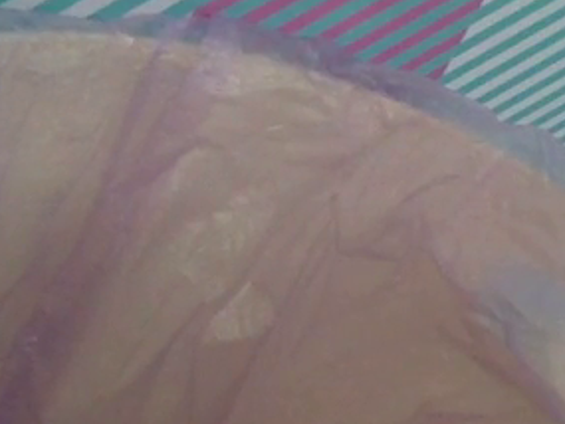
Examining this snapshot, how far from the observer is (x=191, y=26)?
8.27 inches

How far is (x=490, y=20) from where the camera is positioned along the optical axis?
24.4cm

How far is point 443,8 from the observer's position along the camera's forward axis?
235mm

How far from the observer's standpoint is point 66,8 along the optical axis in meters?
0.197

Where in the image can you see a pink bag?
(351, 339)
